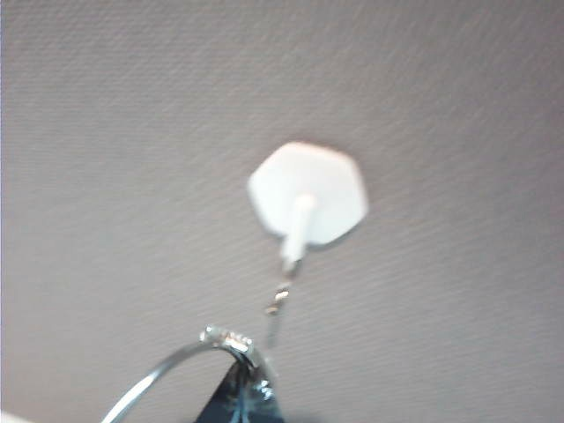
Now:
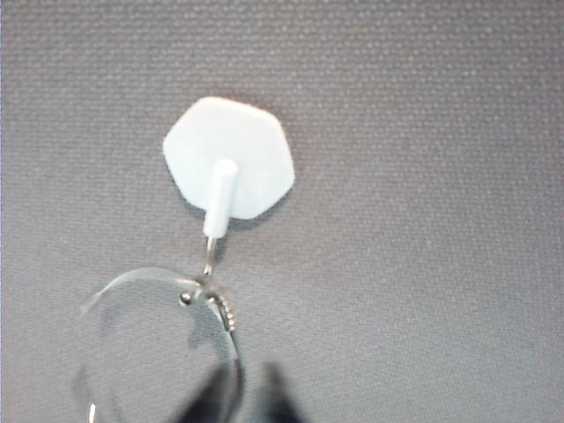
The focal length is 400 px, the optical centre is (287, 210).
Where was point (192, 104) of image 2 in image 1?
[277, 148]
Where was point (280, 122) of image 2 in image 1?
[356, 162]
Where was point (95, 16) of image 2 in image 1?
[197, 78]
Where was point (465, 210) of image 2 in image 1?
[532, 239]
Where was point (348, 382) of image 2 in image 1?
[412, 384]
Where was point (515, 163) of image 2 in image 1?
out of view
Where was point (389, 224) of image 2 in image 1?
[455, 250]
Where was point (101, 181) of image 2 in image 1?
[197, 209]
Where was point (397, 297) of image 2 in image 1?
[462, 313]
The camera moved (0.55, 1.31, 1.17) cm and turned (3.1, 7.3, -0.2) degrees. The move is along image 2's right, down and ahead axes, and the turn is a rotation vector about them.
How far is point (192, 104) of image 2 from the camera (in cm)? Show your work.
Match in image 1: (277, 148)
Lens distortion: small
Corrected for the turn = (277, 148) rotated by (-3.1, -7.3, 0.2) degrees = (226, 169)
Parallax in y = 169 - 104 = 65 px
Pixels from centre = 169 - 210 = -41 px
Depth = (focal length * move down - pixels from centre * move ahead) / parallax = (400 * 1.31 - (-41) * 1.17) / 65 = (524 - (-47.97)) / 65 = 571.97 / 65 = 8.8 cm
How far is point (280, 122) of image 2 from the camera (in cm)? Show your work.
Match in image 1: (356, 162)
Lens distortion: small
Corrected for the turn = (356, 162) rotated by (-3.1, -7.3, 0.2) degrees = (304, 185)
Parallax in y = 185 - 122 = 63 px
Pixels from centre = 185 - 210 = -25 px
Depth = (focal length * move down - pixels from centre * move ahead) / parallax = (400 * 1.31 - (-25) * 1.17) / 63 = (524 - (-29.25)) / 63 = 553.25 / 63 = 8.8 cm
